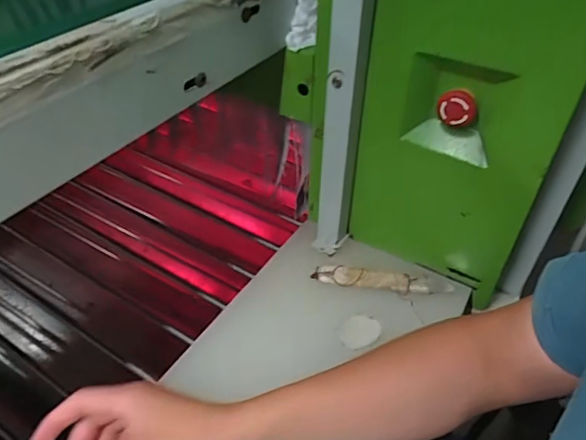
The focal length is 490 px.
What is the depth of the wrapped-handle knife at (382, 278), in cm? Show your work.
Opposite edges: (313, 272), (453, 289)
Physical size parallel to the image plane ≈ 17.1 cm
Size in pixels = sqrt((453 - 313)^2 + (289 - 272)^2) = 141 px
Distance from the camera = focal length * physical size / size in pixels = 490 * 17.1 / 141 = 59.4 cm
